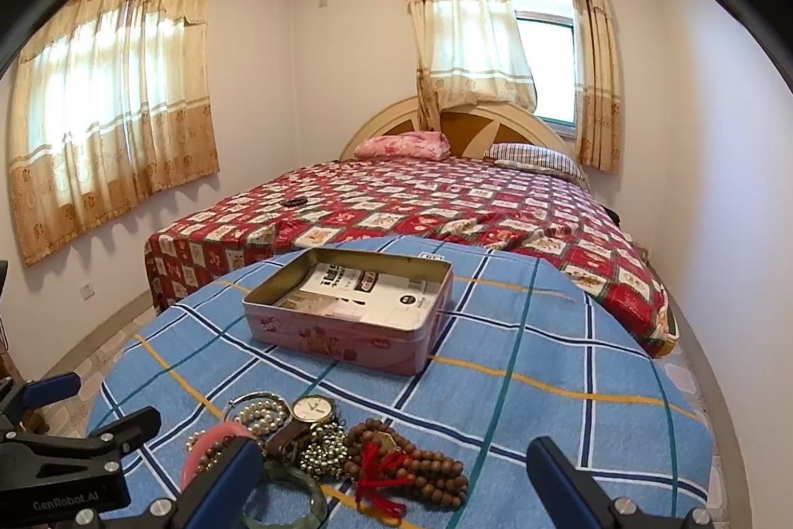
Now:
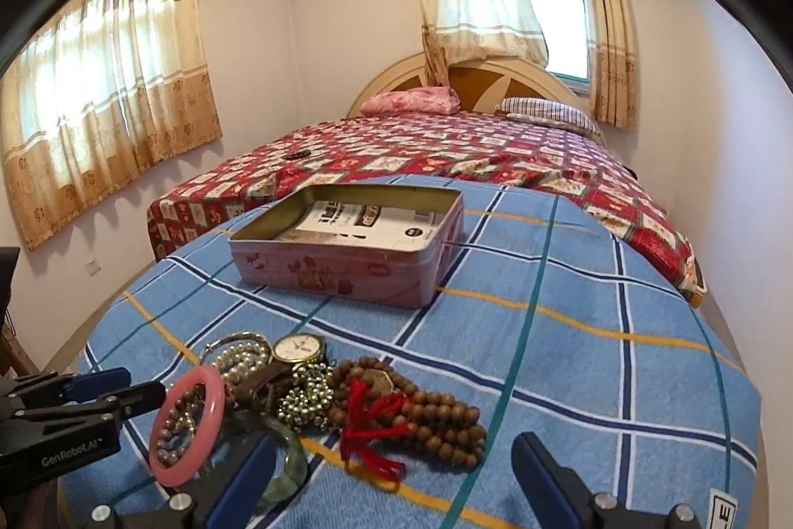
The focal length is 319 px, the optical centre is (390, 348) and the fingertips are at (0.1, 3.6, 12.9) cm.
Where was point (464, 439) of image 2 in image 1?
[451, 486]
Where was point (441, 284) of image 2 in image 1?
[432, 352]
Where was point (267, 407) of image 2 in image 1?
[291, 460]
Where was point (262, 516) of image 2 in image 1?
out of view
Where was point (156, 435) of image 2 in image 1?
[189, 478]
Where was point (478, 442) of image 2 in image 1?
[462, 488]
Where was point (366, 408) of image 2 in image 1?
[376, 464]
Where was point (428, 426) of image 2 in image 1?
[424, 476]
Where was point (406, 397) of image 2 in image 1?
[406, 454]
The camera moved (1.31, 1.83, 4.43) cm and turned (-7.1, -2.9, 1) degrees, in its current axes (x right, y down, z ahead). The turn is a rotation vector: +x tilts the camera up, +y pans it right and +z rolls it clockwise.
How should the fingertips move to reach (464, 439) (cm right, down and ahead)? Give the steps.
Same point in image 1: (451, 486)
Lens distortion: small
Corrected for the turn = (451, 486) rotated by (7.1, 2.9, -1) degrees = (467, 441)
Disparity in x = 467 - 464 = 3 px, too small to triangulate
Depth by eye ≈ 14.0 cm
Right of the camera ≈ 3.4 cm
Down from the camera ≈ 4.2 cm
Offset = (right, down, depth) - fingertips = (3.4, 4.2, 14.0) - (0.1, 3.6, 12.9) = (3.3, 0.6, 1.1) cm
Between the fingers? maybe
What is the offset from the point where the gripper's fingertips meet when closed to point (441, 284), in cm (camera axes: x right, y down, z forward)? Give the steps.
Same point in image 1: (432, 352)
Lens distortion: too large to triangulate
Depth by eye ≈ 25.5 cm
Right of the camera ≈ 4.2 cm
Down from the camera ≈ -5.3 cm
Offset = (right, down, depth) - fingertips = (4.2, -5.3, 25.5) - (0.1, 3.6, 12.9) = (4.1, -8.9, 12.6) cm
Between the fingers? no
